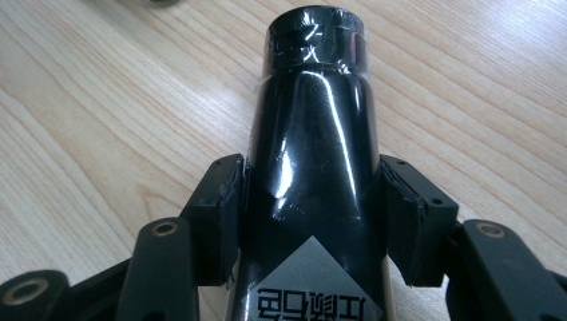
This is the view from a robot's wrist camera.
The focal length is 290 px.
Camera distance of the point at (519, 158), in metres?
The depth is 0.115m.

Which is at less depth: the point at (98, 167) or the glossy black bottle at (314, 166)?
The glossy black bottle at (314, 166) is closer to the camera.

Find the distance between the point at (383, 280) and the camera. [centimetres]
7.4cm or so.

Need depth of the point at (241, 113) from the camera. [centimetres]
12.5cm or so.

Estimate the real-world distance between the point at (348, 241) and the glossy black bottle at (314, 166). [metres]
About 0.021m.

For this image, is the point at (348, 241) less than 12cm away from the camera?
Yes

